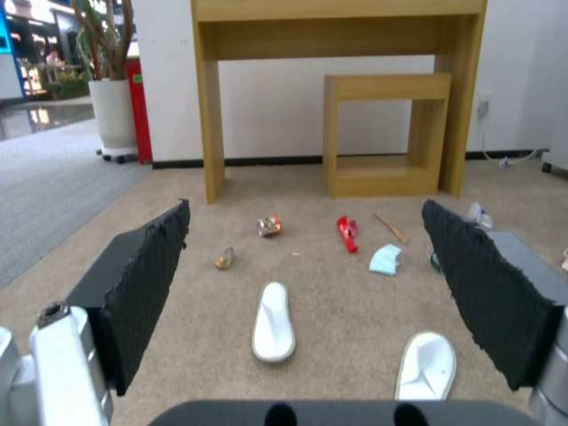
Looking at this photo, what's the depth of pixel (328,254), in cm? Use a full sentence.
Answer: Pixel (328,254) sits 109 centimeters from the camera.
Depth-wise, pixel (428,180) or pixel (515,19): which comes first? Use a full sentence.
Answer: Measured from the camera, the closer of pixel (428,180) and pixel (515,19) is pixel (428,180).
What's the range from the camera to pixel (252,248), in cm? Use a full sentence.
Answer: The z-distance from the camera to pixel (252,248) is 113 centimeters.
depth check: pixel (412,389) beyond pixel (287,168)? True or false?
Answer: False
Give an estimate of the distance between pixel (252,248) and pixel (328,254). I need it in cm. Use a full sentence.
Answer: The direct distance between pixel (252,248) and pixel (328,254) works out to 30 centimeters.
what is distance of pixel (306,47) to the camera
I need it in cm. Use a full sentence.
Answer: Pixel (306,47) has a depth from the camera of 166 centimeters.
